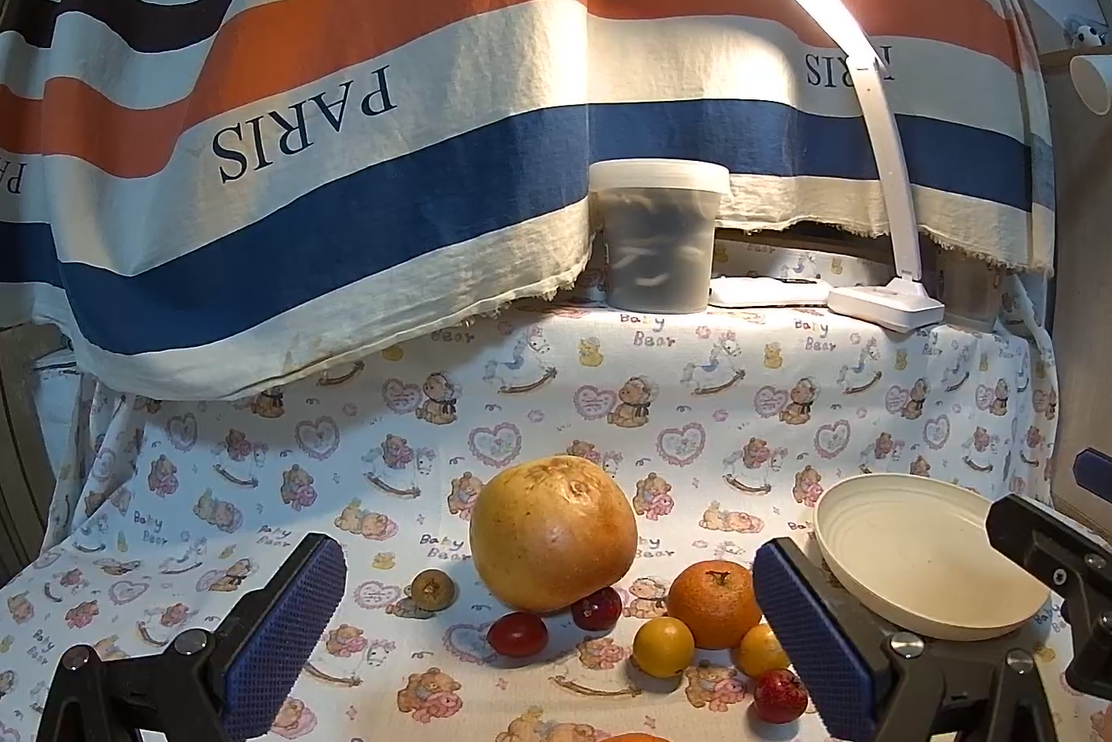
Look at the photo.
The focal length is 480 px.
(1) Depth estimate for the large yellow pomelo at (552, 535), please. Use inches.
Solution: 8.2 inches
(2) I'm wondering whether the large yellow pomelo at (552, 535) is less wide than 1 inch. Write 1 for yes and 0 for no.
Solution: 0
